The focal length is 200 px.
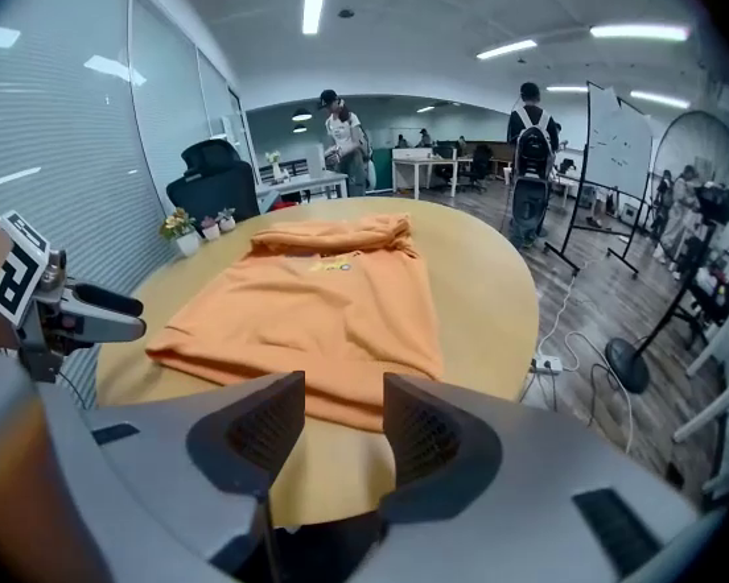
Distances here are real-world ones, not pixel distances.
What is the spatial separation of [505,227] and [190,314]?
309.3 cm

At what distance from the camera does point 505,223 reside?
2.416 metres

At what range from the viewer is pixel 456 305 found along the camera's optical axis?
250mm

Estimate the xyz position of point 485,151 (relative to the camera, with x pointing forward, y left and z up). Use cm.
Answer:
(355.4, -279.6, 307.5)

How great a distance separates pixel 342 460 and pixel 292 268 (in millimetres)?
303

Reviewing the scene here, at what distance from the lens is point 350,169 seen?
181.5cm

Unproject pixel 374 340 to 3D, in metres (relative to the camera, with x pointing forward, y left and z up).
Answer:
(0.190, -0.010, -0.048)

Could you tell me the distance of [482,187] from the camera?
12.984ft

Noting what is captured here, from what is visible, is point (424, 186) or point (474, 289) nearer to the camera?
point (474, 289)

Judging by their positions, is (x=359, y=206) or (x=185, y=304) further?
(x=359, y=206)

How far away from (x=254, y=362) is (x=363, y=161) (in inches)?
86.64

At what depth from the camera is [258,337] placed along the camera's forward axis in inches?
8.12

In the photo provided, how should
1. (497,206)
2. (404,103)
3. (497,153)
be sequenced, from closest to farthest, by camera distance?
1. (497,206)
2. (404,103)
3. (497,153)

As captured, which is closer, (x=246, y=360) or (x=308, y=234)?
(x=246, y=360)

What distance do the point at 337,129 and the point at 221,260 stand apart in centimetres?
193.7

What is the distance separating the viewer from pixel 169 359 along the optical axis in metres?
0.171

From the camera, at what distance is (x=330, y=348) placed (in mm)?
195

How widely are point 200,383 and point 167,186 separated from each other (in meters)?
1.132

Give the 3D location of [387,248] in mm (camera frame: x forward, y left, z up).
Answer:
(367, -44, 80)

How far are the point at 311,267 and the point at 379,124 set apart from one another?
5.218 metres

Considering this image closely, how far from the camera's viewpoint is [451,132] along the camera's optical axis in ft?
13.497

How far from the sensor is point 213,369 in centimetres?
17.0

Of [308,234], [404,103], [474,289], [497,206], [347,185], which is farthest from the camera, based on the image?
[404,103]
